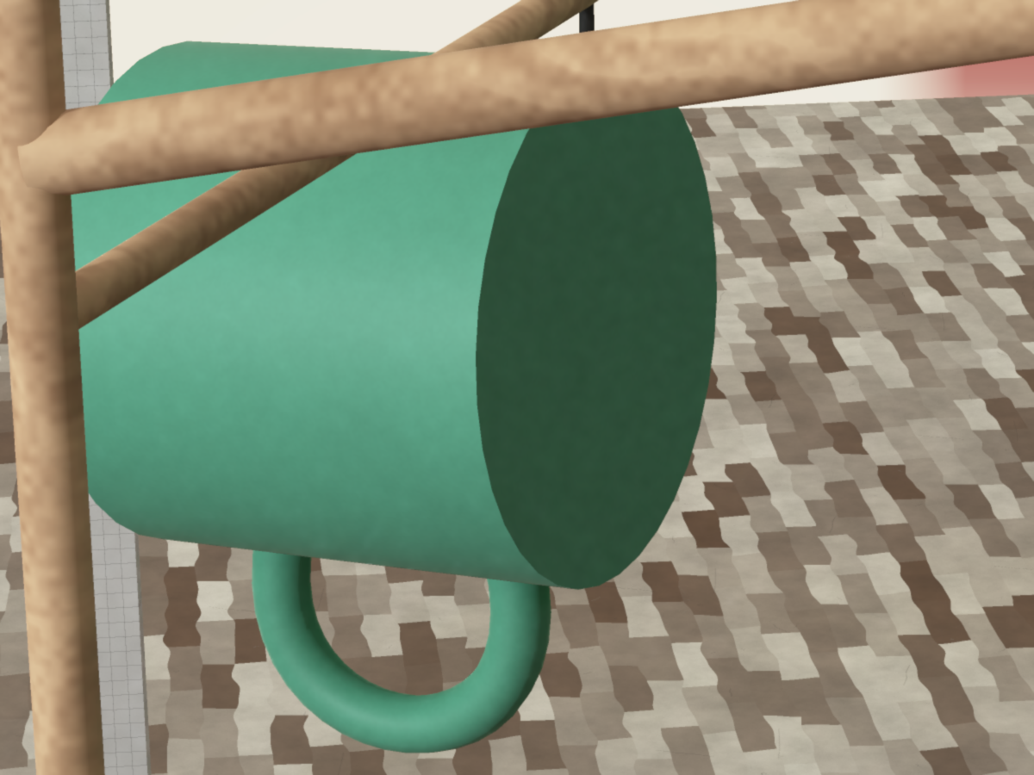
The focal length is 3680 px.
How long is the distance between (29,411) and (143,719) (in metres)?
1.88

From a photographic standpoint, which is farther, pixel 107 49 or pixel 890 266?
pixel 890 266

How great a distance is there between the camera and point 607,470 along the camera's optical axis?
1.921 feet

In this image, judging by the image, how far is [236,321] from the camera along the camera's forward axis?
0.56 m

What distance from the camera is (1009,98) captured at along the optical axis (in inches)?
182.20

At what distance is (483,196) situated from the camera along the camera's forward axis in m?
0.55

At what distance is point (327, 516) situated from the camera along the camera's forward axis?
1.882 ft

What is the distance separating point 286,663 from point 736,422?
113.36 inches

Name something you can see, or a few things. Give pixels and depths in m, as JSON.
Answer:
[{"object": "mug", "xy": [410, 376], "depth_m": 0.550}]

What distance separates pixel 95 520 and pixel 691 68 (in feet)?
6.13

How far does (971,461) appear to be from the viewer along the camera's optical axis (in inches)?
133.01

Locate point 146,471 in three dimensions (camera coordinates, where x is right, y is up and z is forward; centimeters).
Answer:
(-5.9, -1.3, 58.4)

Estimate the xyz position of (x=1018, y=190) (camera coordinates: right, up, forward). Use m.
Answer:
(0.577, 0.226, 4.230)

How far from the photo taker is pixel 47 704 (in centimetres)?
45.2

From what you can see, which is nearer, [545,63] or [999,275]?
[545,63]

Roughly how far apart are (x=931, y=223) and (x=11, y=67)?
3.72 metres

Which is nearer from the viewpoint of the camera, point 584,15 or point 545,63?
point 545,63

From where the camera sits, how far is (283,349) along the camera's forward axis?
560mm
